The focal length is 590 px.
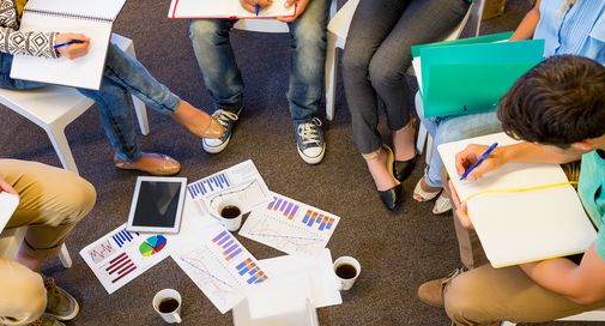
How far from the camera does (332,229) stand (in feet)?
7.44

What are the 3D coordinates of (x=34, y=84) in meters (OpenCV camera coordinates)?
(-0.93, -0.27, 2.06)

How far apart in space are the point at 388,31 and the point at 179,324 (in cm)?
129

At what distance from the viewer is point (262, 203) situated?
7.72 feet

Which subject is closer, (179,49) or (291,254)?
(291,254)

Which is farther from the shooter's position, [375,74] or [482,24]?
[482,24]

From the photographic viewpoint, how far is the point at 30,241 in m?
1.93

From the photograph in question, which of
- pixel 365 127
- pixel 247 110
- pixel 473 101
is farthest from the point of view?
pixel 247 110

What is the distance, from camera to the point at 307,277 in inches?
83.3

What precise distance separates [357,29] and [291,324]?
3.56ft

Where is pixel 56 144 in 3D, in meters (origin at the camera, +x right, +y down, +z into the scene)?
(-0.87, -0.07, 2.11)

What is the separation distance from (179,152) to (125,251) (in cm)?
52

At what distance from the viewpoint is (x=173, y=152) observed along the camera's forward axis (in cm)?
256

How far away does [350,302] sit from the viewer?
2.07 meters

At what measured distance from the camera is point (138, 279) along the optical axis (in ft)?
7.06

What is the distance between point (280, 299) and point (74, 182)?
2.57 ft

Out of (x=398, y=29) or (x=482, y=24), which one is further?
(x=482, y=24)

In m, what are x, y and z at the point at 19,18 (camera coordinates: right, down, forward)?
(-0.97, -0.49, 2.03)

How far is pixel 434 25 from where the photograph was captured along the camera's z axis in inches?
83.5

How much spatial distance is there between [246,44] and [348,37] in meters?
0.90

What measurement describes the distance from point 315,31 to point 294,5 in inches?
5.8

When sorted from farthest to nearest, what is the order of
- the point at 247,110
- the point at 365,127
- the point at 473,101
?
1. the point at 247,110
2. the point at 365,127
3. the point at 473,101

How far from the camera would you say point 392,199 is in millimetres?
2290
